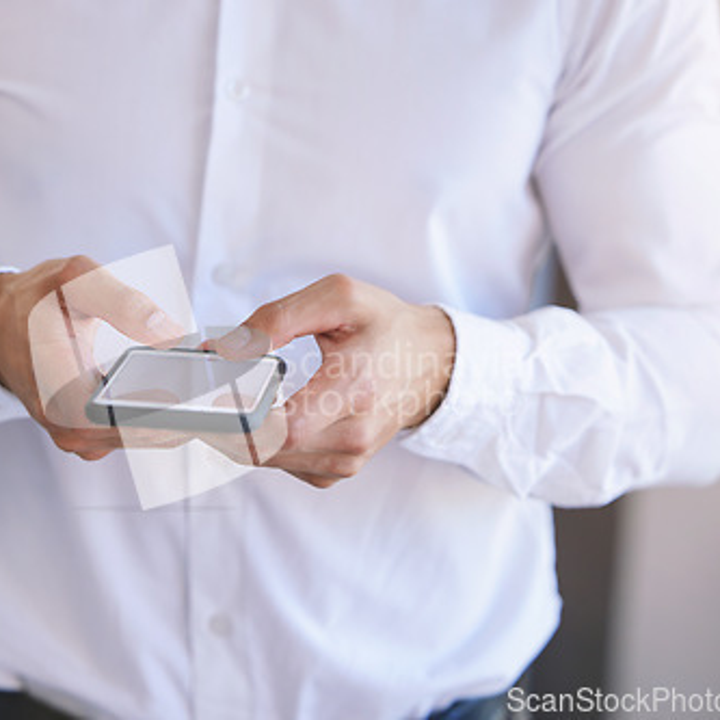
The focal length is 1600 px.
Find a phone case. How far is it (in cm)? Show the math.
Position in the image: (180, 416)
Opposite edges: (85, 407), (271, 405)
Span in pixels = √((271 - 85)² + (407 - 405)²) = 186 px
Actual span ≈ 12.0 cm
Depth = focal length · actual span / span in pixels = 1600 · 12.0 / 186 = 103.2 cm
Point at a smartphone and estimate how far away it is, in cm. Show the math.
Position in the image: (187, 392)
Opposite edges: (89, 398), (280, 385)
Span in pixels = √((280 - 89)² + (398 - 385)²) = 191 px
Actual span ≈ 12.4 cm
Depth = focal length · actual span / span in pixels = 1600 · 12.4 / 191 = 103.9 cm
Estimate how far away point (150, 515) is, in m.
1.35
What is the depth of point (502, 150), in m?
1.29
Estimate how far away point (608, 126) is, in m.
1.30
